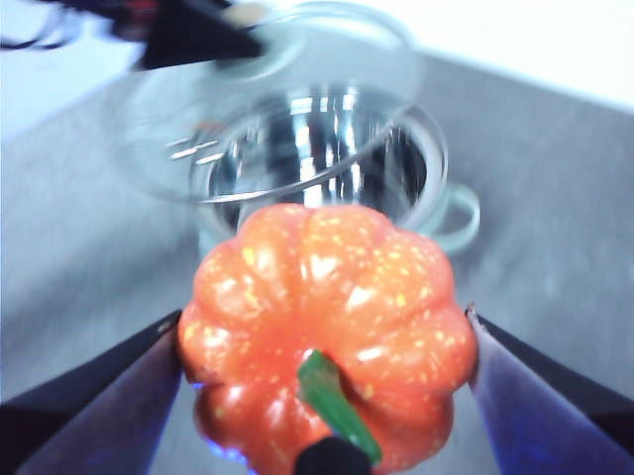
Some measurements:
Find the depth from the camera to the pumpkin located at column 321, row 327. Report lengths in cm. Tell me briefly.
Maybe 9.4 centimetres.
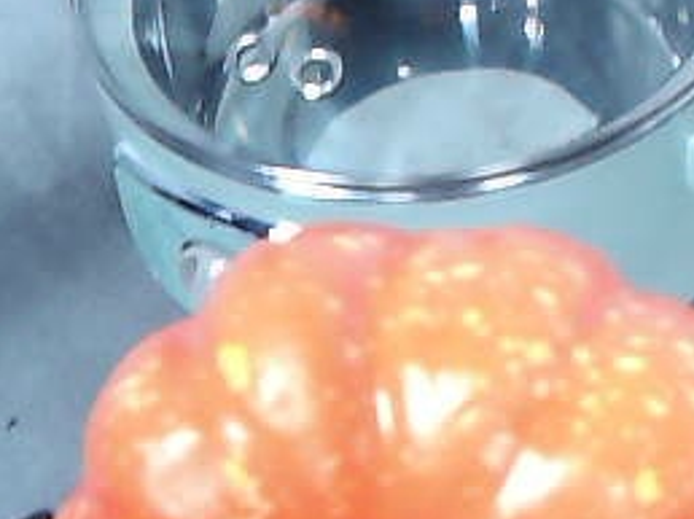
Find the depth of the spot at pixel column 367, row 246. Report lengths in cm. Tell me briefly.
Maybe 12.6 centimetres.
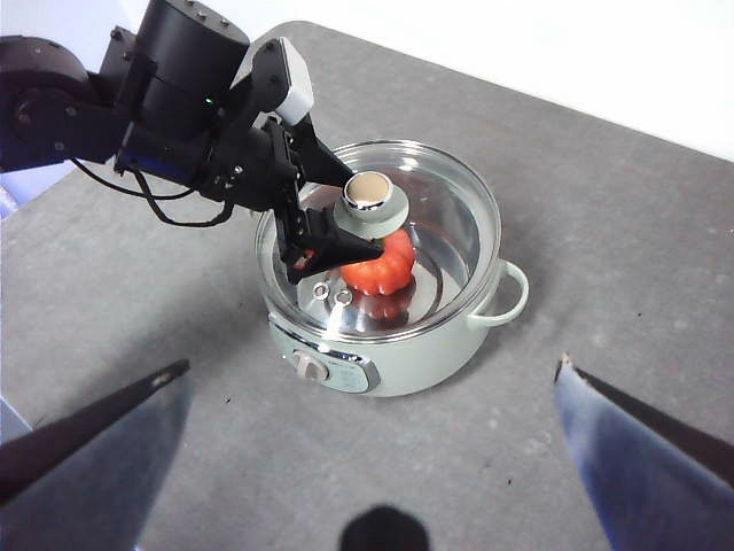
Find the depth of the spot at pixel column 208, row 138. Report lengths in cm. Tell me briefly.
Maybe 35.1 centimetres.
